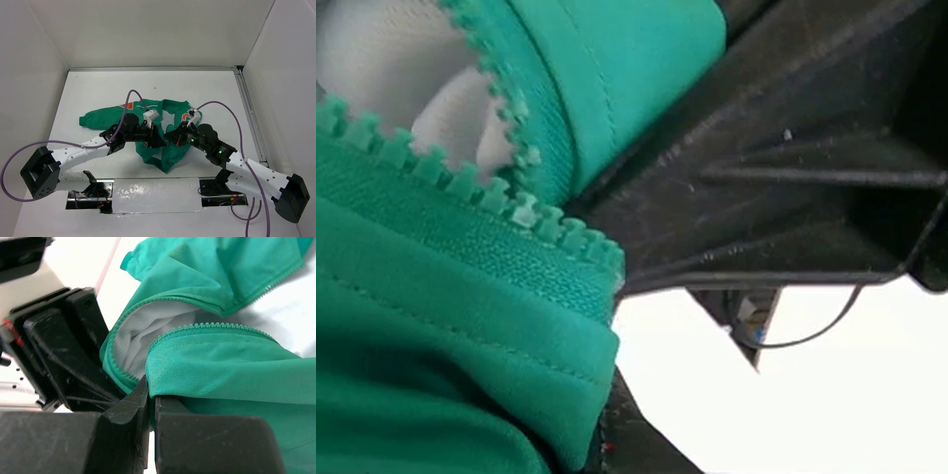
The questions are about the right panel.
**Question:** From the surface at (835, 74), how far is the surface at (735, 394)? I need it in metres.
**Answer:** 0.344 metres.

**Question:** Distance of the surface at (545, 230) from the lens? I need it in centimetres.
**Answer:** 8.2 centimetres.

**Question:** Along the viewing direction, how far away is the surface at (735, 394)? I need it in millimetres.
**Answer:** 431 millimetres.

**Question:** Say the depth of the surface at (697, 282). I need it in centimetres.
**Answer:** 13.1 centimetres.

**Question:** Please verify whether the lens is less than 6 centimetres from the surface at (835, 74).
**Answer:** No.

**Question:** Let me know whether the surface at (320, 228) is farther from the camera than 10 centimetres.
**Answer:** No.

